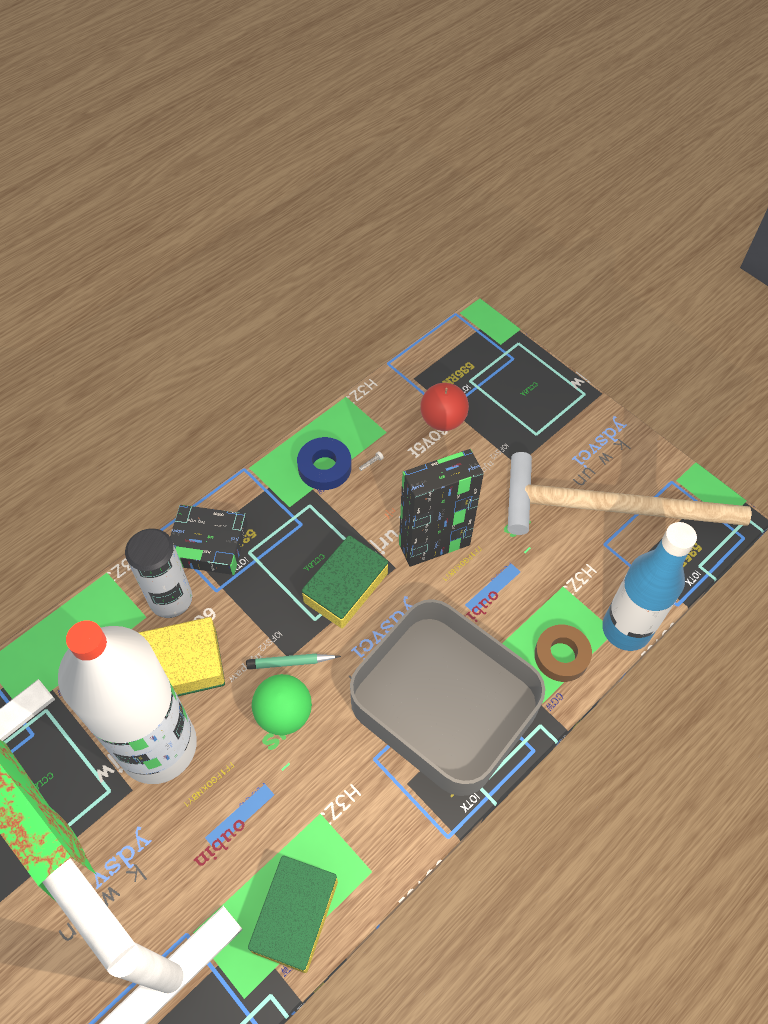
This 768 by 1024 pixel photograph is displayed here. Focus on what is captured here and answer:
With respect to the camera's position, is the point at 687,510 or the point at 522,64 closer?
the point at 687,510

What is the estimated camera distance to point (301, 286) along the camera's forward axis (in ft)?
8.167

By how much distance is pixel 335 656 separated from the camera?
3.620 ft

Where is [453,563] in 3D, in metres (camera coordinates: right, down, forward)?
(0.087, 0.064, 1.176)

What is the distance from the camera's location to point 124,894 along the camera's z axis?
976mm

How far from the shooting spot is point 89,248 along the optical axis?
2.551 m

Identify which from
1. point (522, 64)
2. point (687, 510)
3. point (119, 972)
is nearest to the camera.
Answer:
point (119, 972)

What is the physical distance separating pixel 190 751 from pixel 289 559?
0.267 m

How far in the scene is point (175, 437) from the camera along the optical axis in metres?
2.240

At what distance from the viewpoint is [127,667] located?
82.5cm

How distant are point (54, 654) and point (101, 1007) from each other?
1.265 feet

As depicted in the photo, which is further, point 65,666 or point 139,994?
point 139,994

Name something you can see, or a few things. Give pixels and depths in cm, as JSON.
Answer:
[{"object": "marker", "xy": [288, 661], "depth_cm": 109.6}, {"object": "can", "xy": [159, 572], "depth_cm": 103.1}]

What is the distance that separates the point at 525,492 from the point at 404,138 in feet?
6.337

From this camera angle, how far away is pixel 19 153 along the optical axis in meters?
2.741

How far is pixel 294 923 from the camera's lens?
0.928m

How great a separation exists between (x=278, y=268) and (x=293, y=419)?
50.2cm

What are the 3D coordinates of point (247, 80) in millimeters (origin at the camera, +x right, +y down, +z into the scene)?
(-425, -1343, 2923)
